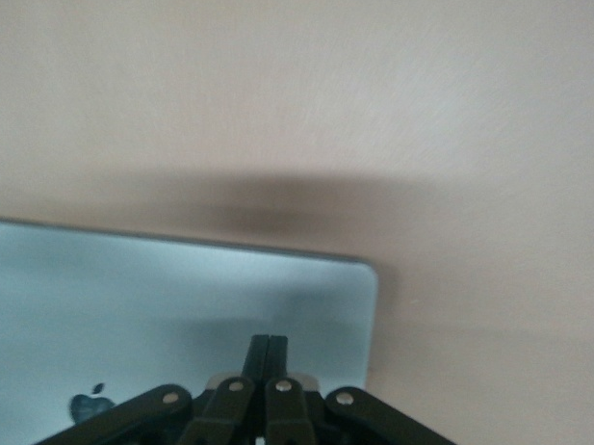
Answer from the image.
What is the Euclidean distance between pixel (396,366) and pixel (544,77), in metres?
0.158 metres
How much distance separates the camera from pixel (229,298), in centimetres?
19.2 centimetres
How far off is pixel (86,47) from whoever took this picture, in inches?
7.4 inches
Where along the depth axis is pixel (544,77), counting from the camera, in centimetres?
16.7 centimetres
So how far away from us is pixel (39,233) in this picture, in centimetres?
20.0 centimetres
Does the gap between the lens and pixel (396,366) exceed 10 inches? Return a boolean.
False
